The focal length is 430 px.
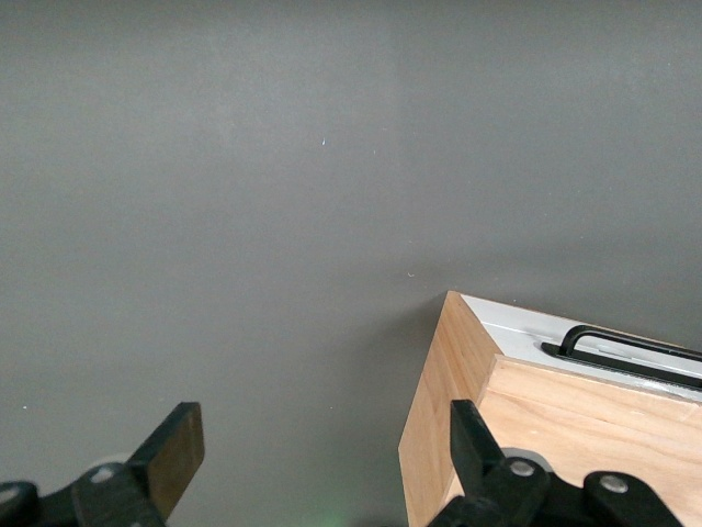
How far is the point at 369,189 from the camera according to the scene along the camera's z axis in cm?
54.6

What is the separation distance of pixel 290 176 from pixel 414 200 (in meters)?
0.162

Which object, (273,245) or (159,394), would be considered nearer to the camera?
(273,245)

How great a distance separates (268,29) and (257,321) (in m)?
0.370

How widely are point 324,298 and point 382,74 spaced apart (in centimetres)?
29.4

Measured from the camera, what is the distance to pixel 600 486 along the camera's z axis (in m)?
0.097

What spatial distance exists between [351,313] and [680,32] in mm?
524

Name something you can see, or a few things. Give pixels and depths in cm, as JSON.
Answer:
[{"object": "box", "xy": [436, 412], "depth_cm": 49.2}]

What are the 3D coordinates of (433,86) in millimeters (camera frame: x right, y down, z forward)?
(97, -221, 515)

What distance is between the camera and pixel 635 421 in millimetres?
382

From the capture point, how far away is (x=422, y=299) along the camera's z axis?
581 millimetres

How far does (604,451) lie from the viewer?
0.390 m

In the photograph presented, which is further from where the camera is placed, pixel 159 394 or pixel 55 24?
pixel 159 394

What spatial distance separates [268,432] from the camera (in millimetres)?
633

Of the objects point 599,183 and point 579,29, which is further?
point 599,183

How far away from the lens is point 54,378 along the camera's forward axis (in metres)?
0.615

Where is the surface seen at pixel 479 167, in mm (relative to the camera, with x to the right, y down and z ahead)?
(159, -128, 538)

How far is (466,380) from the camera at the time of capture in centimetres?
42.3
